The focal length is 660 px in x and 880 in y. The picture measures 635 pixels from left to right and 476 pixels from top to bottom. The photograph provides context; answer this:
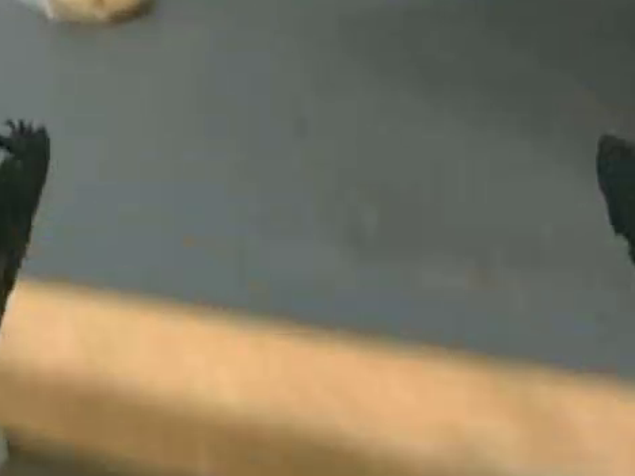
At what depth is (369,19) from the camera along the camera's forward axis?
0.42m

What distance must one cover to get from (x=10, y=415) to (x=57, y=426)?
19mm

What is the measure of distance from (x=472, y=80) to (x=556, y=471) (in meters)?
0.20

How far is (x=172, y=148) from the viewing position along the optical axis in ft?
0.98

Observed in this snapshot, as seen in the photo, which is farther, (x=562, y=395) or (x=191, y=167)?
(x=191, y=167)

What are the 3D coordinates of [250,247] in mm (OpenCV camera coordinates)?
(-24, 2, 238)

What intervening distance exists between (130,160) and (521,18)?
252 mm

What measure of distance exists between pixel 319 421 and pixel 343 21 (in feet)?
0.92

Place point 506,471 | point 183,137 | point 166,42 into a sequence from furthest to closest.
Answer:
point 166,42
point 183,137
point 506,471

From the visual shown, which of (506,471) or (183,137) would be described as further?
(183,137)

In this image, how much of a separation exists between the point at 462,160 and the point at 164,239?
12.3cm

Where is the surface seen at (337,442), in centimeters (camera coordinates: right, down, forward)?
(0.5, 4.0, 18.1)

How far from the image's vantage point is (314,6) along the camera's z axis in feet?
1.48

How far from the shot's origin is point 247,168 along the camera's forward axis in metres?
0.28

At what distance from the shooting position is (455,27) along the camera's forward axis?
0.40 m

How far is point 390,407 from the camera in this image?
0.18 metres

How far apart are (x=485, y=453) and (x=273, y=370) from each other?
0.195 feet

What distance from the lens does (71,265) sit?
0.23m

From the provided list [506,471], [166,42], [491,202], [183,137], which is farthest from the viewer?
[166,42]

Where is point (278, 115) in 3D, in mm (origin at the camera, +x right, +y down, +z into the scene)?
(-19, -45, 317)

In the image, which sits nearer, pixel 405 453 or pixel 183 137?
pixel 405 453

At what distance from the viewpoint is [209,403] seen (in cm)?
19.0

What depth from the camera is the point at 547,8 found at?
1.376ft
